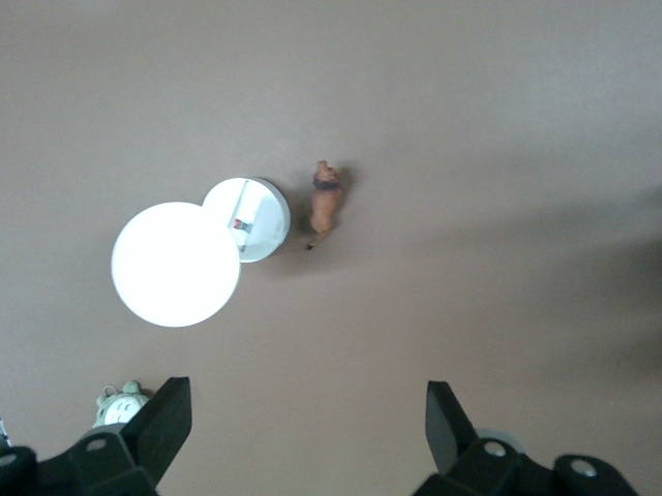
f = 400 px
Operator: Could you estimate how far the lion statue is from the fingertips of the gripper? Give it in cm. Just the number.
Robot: 36.3
